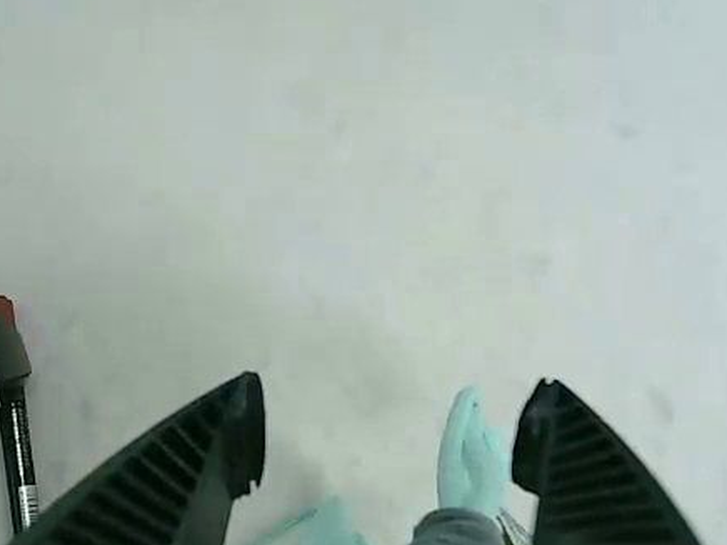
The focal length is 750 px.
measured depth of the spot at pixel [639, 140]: 32.8 centimeters
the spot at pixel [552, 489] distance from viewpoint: 10.1 centimeters
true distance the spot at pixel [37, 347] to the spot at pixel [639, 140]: 26.7 centimeters
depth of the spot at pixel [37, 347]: 30.6 centimeters
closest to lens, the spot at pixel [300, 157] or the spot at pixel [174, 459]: The spot at pixel [174, 459]
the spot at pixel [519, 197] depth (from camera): 32.2 centimeters
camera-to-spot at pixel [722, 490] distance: 29.4 centimeters
